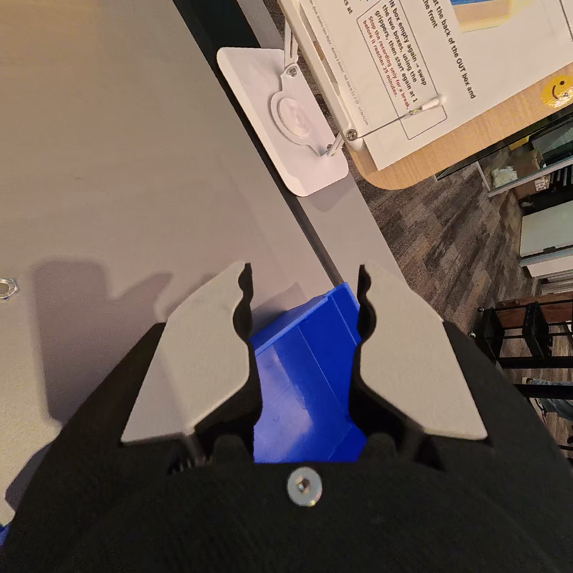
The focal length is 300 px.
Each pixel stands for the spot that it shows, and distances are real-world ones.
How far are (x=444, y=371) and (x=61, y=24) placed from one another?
17.29 inches

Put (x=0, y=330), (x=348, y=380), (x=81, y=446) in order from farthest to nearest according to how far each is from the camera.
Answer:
(x=348, y=380) > (x=0, y=330) > (x=81, y=446)

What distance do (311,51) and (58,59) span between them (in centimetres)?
24.0

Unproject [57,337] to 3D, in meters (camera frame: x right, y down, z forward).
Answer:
(-0.181, 0.040, 0.252)

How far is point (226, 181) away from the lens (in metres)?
0.37

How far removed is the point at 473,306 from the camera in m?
2.34

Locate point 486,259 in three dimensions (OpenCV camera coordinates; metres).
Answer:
(1.992, -0.271, 2.765)

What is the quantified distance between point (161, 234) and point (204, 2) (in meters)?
0.35

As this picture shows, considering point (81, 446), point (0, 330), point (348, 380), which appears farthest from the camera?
point (348, 380)

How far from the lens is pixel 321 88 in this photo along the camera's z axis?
0.31m

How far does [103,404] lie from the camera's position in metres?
0.07

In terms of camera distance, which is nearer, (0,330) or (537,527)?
(537,527)

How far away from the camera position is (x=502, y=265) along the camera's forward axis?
118.24 inches

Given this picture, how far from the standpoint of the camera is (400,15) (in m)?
0.27

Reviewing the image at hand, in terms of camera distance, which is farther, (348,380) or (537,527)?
(348,380)

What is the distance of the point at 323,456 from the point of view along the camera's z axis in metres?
0.37

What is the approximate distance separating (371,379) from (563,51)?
1.114 ft

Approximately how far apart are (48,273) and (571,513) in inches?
12.70

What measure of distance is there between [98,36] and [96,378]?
34.2 centimetres

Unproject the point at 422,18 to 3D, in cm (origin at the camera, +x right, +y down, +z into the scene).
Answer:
(12.7, -24.8, 25.9)

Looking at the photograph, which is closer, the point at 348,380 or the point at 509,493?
the point at 509,493

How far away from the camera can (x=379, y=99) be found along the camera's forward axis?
0.29 metres

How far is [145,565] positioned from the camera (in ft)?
0.14
